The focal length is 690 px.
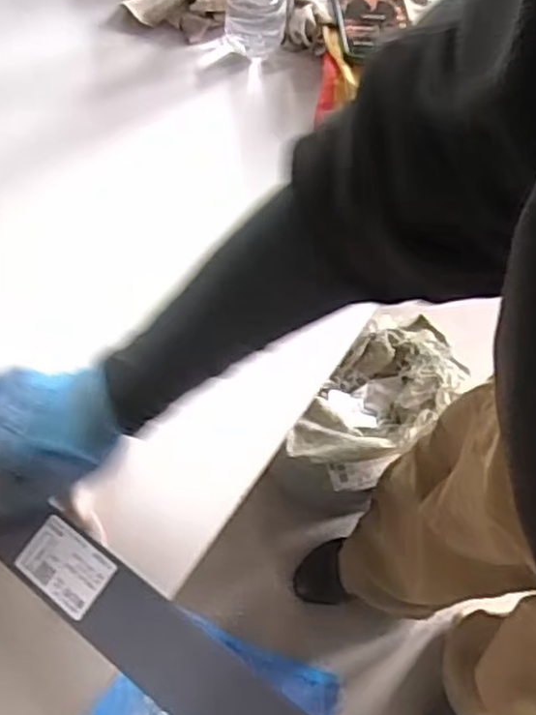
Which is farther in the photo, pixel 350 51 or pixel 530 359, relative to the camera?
pixel 350 51

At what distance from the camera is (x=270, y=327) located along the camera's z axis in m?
0.423

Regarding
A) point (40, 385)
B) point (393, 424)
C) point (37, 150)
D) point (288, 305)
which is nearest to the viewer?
point (288, 305)

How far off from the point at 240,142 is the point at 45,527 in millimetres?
412

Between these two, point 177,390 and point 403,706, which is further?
point 403,706

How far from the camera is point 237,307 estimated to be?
0.413m

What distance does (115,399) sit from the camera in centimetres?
44.8

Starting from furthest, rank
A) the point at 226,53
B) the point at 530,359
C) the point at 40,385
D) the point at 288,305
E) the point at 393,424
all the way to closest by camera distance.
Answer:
the point at 393,424, the point at 226,53, the point at 40,385, the point at 288,305, the point at 530,359

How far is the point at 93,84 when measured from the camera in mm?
666

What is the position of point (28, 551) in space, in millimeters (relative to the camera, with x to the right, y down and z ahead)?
(-166, 131, 479)

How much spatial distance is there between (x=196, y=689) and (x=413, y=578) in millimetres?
791

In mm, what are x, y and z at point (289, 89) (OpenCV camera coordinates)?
(23, -283, 700)

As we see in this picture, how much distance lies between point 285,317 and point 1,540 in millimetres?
255

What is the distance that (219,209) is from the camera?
2.276 ft

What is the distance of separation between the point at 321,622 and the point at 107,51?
39.35 inches

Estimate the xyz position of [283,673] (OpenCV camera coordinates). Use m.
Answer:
(0.018, 0.487, 1.165)

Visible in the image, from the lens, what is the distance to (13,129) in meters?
0.648

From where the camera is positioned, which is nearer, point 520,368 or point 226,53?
point 520,368

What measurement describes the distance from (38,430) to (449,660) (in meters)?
0.938

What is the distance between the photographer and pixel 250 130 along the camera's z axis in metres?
0.685

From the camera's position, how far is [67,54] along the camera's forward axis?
686mm

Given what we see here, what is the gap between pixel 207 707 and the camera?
1.344 feet

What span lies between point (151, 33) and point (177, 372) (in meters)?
0.459
